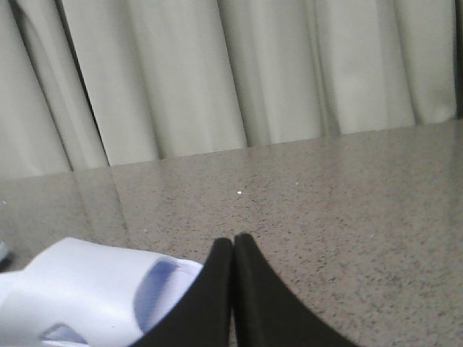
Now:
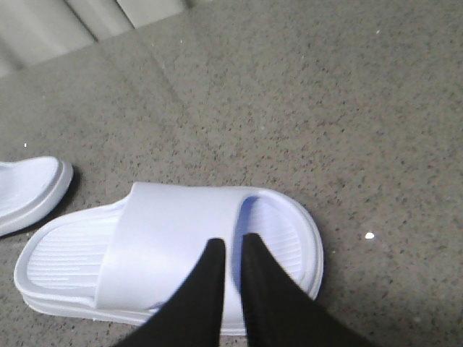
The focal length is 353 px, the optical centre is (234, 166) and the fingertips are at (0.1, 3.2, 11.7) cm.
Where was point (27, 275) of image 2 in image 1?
out of view
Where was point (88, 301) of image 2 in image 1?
out of view
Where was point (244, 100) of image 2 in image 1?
[188, 215]
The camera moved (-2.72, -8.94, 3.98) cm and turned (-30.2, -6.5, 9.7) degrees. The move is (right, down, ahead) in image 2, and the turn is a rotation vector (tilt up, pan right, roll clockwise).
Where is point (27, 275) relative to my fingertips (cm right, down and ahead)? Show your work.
In image 1: out of view, so can't triangulate
Estimated depth: about 27.8 cm
Right of the camera: about -16.1 cm
Down from the camera: about 8.5 cm
Offset = (right, down, depth) - fingertips = (-16.1, 8.5, 27.8) - (0.1, 3.2, 11.7) = (-16.2, 5.3, 16.1) cm
Between the fingers? no
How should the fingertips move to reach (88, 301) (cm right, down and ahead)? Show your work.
In image 1: out of view, so can't triangulate
Estimated depth: about 23.3 cm
Right of the camera = (x - centre x) * depth / focal length = (88 - 234) * 23.3 / 353 = -9.6 cm
Down from the camera = (y - centre y) * depth / focal length = (301 - 166) * 23.3 / 353 = 8.9 cm
Offset = (right, down, depth) - fingertips = (-9.6, 8.9, 23.3) - (0.1, 3.2, 11.7) = (-9.7, 5.7, 11.6) cm
Between the fingers? no
